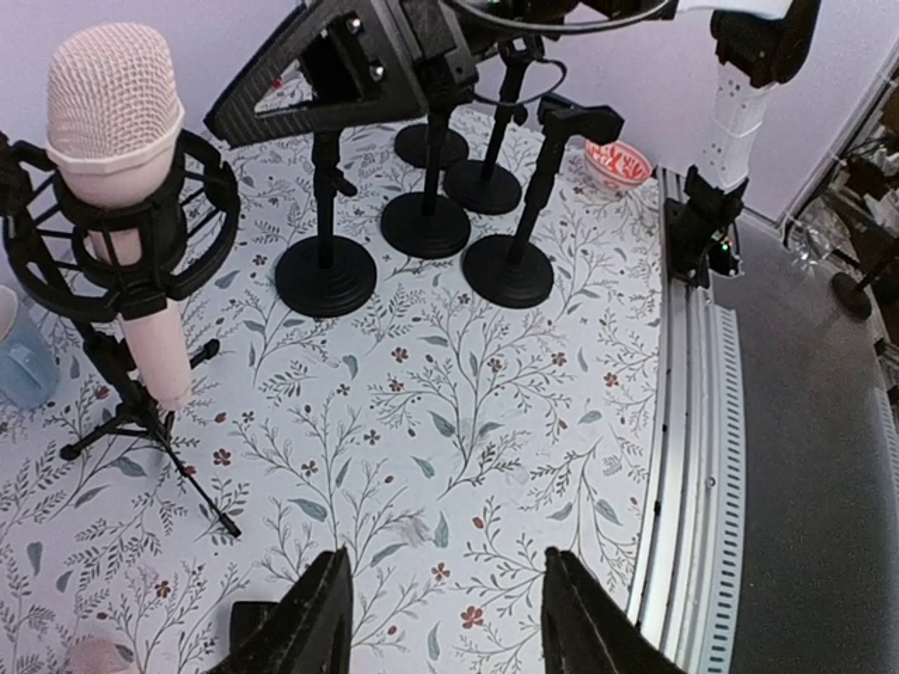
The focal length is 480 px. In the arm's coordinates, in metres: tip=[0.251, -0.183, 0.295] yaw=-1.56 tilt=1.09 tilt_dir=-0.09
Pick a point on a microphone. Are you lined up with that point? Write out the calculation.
Microphone: at (121, 134)
Going straight down, the gripper lands at: (382, 618)
Offset right in the picture ~ -0.105 m
Offset up in the picture ~ 0.102 m
Picture right, in the arm's axes = (cos(yaw), sin(yaw)) = (cos(-1.56), sin(-1.56)) = (0.011, -1.000)
Picture up, in the arm's axes = (-sin(yaw), cos(yaw)) = (1.000, 0.011)
Move = offset right * picture right + offset up * picture up = -0.105 * (0.011, -1.000) + 0.102 * (1.000, 0.011) = (0.101, 0.106) m
New position = tip + move = (0.251, -0.183) + (0.101, 0.106) = (0.352, -0.077) m
Length of the move = sqrt(0.101**2 + 0.106**2) = 0.146 m
Lined up (within 0.02 m)? 0.146 >= 0.02, so no
